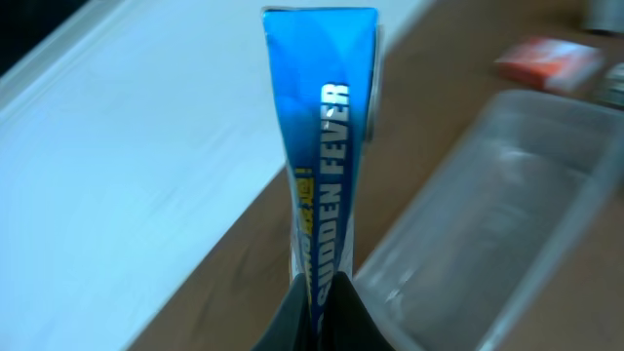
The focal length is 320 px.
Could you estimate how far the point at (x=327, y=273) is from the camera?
I'd say 73 millimeters.
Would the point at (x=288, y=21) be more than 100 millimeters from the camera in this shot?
no
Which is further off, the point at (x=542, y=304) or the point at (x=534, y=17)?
The point at (x=534, y=17) is further away.
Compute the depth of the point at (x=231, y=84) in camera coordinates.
I'd estimate 503 millimeters.
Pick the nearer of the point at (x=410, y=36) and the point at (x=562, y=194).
The point at (x=562, y=194), it seems.
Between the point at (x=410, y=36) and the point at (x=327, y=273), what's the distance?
Around 732 millimeters.
